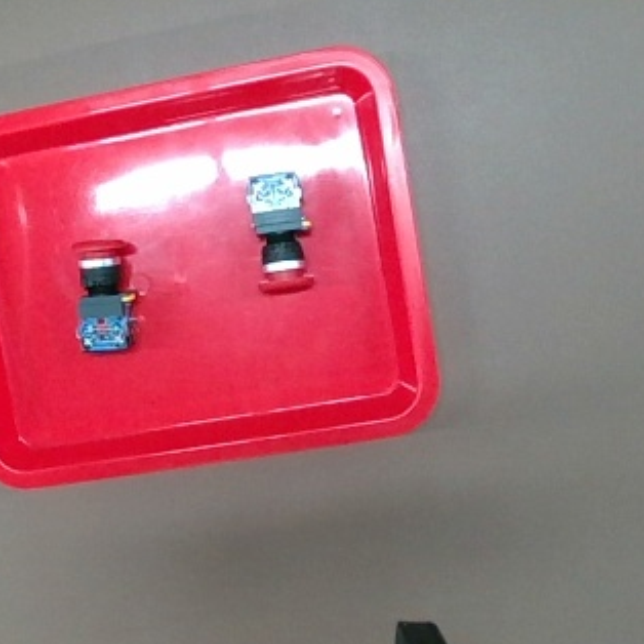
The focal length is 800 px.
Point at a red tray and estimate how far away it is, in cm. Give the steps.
Position in the image: (232, 372)
Opposite edges: (150, 86), (214, 460)
Size in the image = √((214 - 150)² + (460 - 86)²) = 379 px
Physical size ≈ 26.2 cm
Depth = focal length × physical size / size in the image = 800 × 26.2 / 379 = 55.3 cm
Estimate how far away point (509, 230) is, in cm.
54.7
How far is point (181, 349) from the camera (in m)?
0.58
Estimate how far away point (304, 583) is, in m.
0.59
